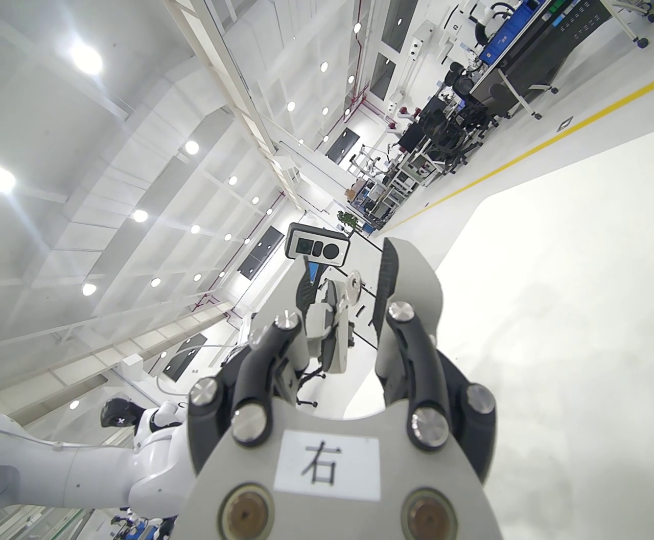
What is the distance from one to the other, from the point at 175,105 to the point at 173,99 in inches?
2.86

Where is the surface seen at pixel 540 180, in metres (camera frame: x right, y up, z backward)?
(0.370, 0.121, -0.394)

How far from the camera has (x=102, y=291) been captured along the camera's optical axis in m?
3.791

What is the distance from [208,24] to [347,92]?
4.868 meters

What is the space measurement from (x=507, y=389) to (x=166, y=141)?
13.683 feet

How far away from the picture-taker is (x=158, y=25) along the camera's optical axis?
2499 millimetres

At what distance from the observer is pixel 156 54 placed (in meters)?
2.662

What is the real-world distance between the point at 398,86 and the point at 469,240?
7367 millimetres

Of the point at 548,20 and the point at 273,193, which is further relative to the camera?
the point at 273,193

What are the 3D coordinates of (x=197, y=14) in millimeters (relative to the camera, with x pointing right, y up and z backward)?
(-1245, 2332, -2240)

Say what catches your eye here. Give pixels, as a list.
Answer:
- key (352, 283)

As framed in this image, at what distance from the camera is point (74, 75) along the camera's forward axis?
212.3cm

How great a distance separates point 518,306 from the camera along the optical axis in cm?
27.8

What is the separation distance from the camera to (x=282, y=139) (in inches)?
210.54

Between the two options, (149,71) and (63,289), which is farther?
(63,289)

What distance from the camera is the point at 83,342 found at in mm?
3896

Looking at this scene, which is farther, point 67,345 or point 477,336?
point 67,345

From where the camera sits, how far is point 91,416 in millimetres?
3809
